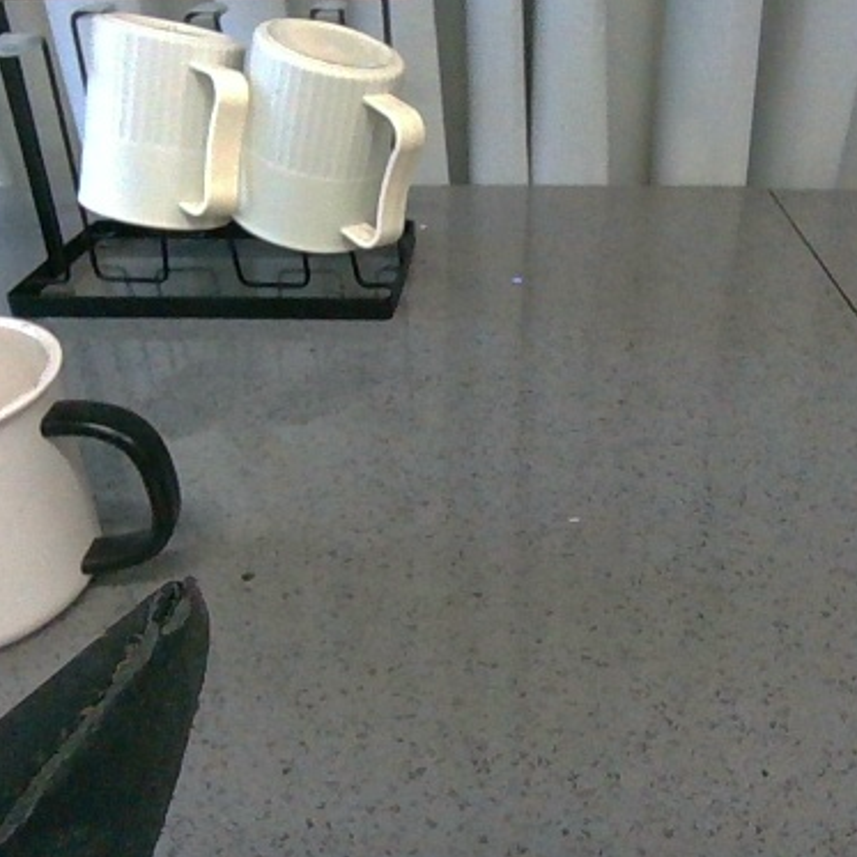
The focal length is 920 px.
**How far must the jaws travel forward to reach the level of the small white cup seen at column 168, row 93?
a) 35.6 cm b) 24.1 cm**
a) 35.6 cm

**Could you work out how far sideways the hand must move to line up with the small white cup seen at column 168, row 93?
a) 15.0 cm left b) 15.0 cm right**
a) 15.0 cm left

